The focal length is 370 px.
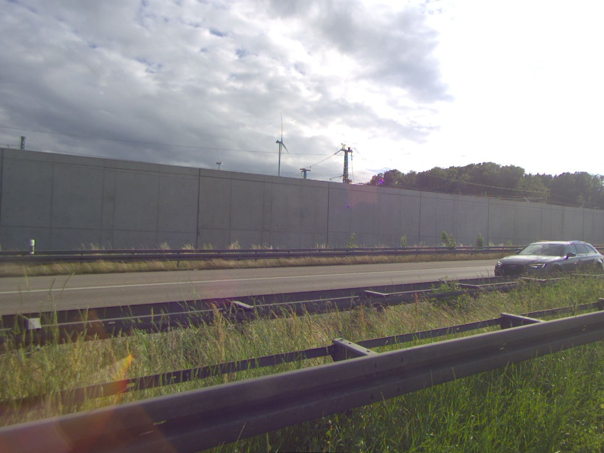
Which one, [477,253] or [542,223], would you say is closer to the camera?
[477,253]

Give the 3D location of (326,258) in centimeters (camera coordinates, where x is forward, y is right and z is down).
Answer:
(2167, 145, 180)

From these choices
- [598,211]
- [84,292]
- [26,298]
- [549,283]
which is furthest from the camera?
[598,211]

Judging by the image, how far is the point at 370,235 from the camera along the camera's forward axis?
31.2 meters

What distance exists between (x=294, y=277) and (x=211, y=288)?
146 inches

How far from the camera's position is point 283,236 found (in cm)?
2729

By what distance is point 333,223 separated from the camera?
29.5 metres

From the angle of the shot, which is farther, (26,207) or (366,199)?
(366,199)

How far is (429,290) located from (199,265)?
1407cm

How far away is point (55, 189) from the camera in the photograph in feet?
67.6

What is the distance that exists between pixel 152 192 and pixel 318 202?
11.9 m

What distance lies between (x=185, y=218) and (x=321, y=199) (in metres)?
10.3

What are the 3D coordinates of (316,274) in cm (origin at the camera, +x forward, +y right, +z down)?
(1408, 56, 176)

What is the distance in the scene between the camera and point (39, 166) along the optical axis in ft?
66.5

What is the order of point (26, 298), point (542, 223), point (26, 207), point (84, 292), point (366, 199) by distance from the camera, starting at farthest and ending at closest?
point (542, 223)
point (366, 199)
point (26, 207)
point (84, 292)
point (26, 298)

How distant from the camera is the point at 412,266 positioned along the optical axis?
17.7m

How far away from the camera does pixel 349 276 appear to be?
43.2 ft

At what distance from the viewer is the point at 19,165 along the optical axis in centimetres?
1986

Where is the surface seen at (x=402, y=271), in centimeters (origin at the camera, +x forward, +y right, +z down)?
(1552, 425, 182)

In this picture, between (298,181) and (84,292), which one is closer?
(84,292)

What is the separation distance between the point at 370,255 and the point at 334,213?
6.86 meters

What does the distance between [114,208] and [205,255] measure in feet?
24.5

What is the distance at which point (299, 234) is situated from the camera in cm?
2796
